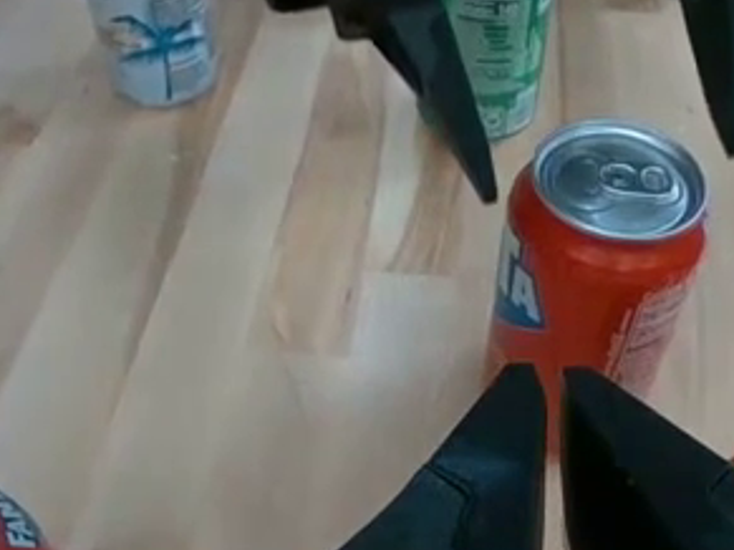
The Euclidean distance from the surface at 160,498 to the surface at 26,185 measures 19.1cm.
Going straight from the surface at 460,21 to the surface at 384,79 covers 10.6cm.
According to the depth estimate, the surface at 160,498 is 31.4cm from the camera.
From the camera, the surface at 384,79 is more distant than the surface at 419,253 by 9.3cm.
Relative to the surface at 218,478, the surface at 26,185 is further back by 11.0cm.
